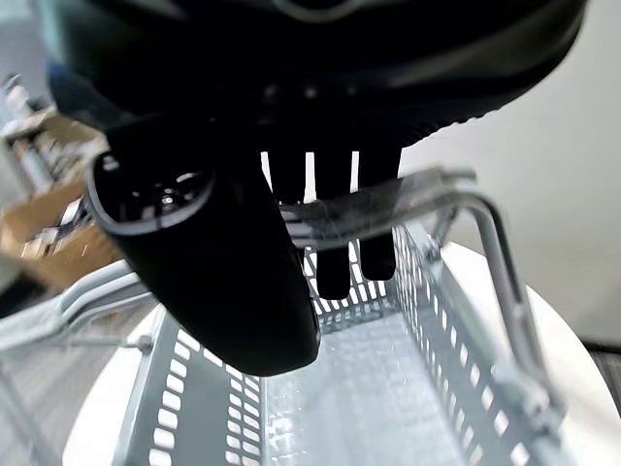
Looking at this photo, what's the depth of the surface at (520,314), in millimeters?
It's about 190 millimeters away.

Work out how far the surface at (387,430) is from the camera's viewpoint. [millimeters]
I'd estimate 319 millimeters.

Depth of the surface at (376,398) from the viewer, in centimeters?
That's 34.6 centimeters.

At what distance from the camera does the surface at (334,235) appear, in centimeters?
The depth is 8.9 centimeters.

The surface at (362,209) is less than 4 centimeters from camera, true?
No.

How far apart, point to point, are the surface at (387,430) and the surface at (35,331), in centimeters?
32.3 centimeters or so.

